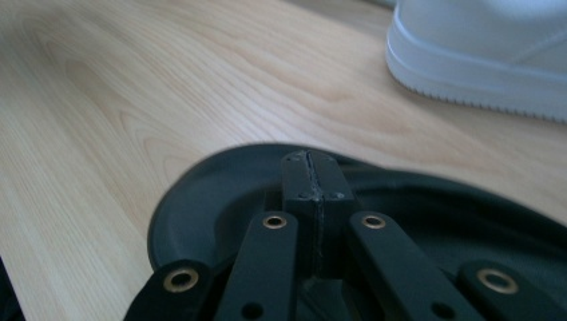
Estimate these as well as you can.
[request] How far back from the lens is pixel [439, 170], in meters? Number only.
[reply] 0.181
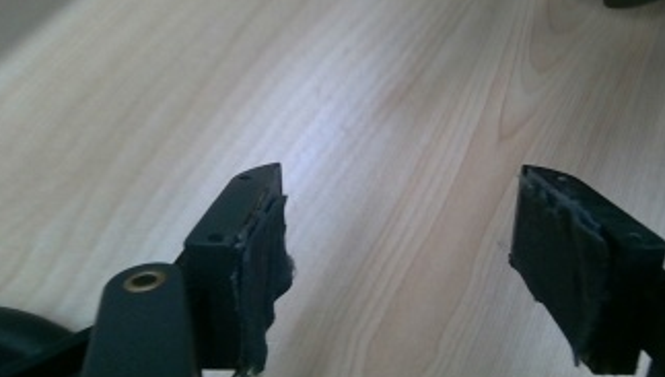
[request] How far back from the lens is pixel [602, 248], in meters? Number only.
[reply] 0.071
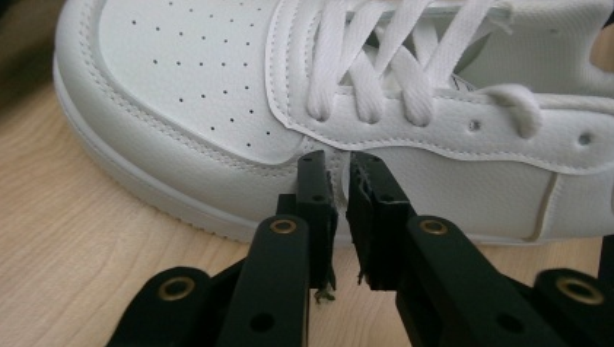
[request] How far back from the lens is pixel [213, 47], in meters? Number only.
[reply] 0.117
